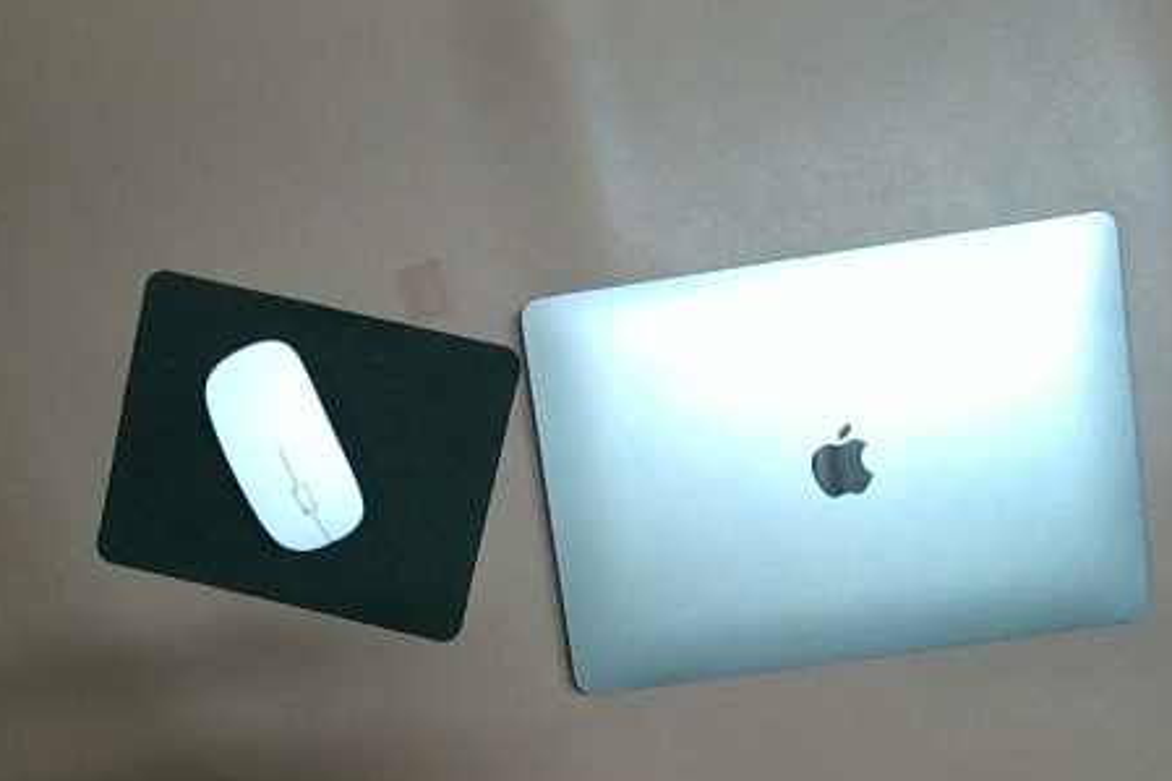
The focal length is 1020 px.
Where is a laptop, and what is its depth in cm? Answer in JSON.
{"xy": [862, 453], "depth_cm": 52.1}
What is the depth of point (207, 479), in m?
0.549
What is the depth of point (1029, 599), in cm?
52.4
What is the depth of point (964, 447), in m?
0.518
